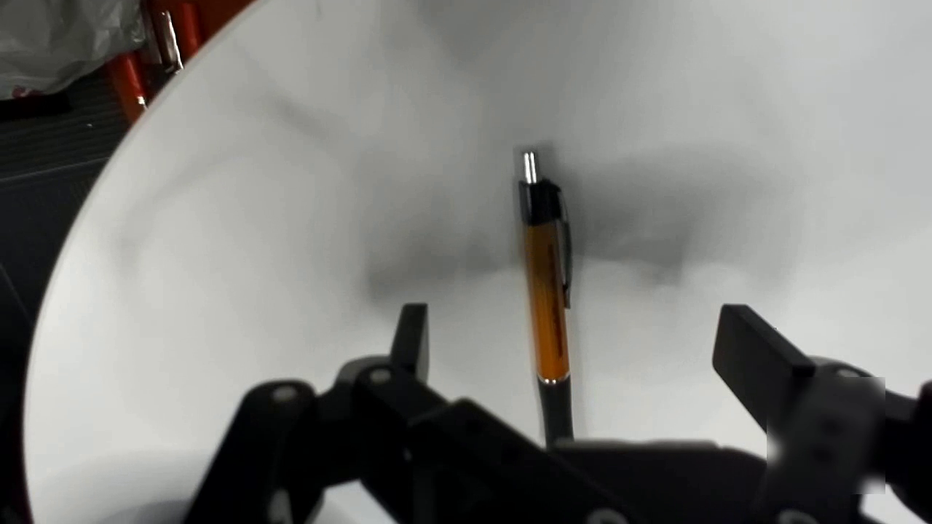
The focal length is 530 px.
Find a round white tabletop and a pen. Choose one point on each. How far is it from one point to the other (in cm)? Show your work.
Round white tabletop: pixel (240, 306), depth ≈ 20.4 cm
Pen: pixel (548, 298), depth ≈ 19.0 cm
Gap in the image plane ≈ 11.6 cm
Depth gap = 20.4 - 19.0 = 1.4 cm
Distance = √(gap in the image plane² + depth gap²) = √(11.6² + 1.4²) = 11.7 cm
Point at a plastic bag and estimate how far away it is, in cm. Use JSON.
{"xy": [66, 44], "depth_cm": 74.8}
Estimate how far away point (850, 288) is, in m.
0.197
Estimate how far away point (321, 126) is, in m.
0.179
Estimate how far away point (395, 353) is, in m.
0.127
